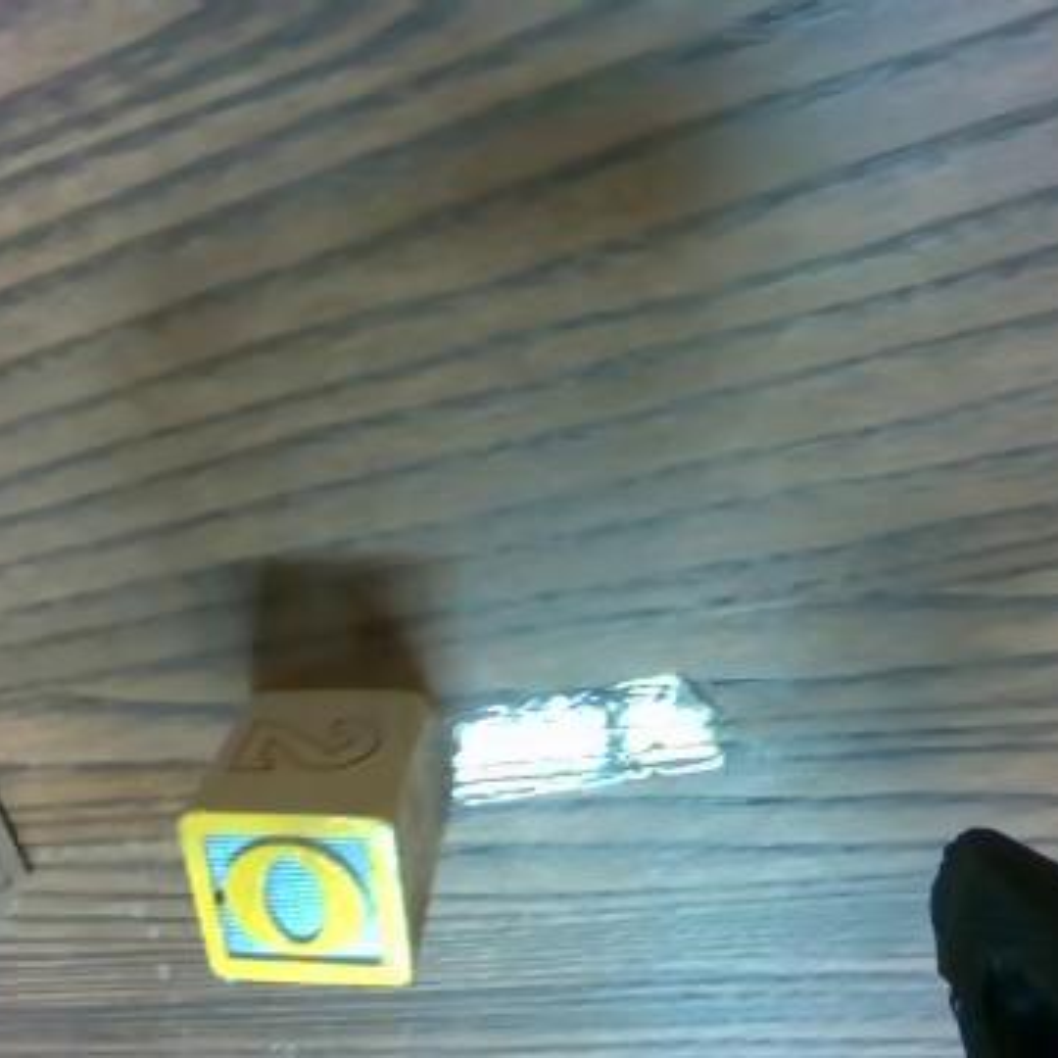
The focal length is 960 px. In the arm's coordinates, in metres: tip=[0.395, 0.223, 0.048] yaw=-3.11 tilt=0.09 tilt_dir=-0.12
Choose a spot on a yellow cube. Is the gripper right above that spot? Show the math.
Yellow cube: at (315, 818)
Where the gripper would land: (512, 615)
Offset right in the picture ≈ -0.023 m
Offset up in the picture ≈ -0.015 m
Picture right, in the arm's axes = (cos(yaw), sin(yaw)) = (cos(-3.11), sin(-3.11)) = (-1.000, -0.032)
Picture up, in the arm's axes = (-sin(yaw), cos(yaw)) = (0.032, -1.000)
Move = offset right × picture right + offset up × picture up = -0.023 × (-1.000, -0.032) + (-0.015) × (0.032, -1.000) = (0.023, 0.016) m
New position = tip + move = (0.395, 0.223) + (0.023, 0.016) = (0.418, 0.239) m
Length of the move = √(0.023² + 0.016²) = 0.028 m
Lined up (within 0.02 m)? 0.028 ≥ 0.02, so no
